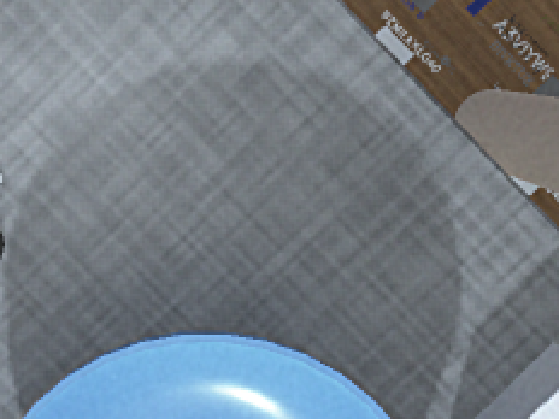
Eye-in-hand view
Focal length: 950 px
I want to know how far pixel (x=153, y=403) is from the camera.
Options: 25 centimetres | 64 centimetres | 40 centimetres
40 centimetres
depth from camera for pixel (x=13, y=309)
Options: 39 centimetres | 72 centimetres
39 centimetres
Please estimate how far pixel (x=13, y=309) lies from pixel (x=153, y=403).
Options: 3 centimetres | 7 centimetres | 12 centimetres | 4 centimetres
7 centimetres
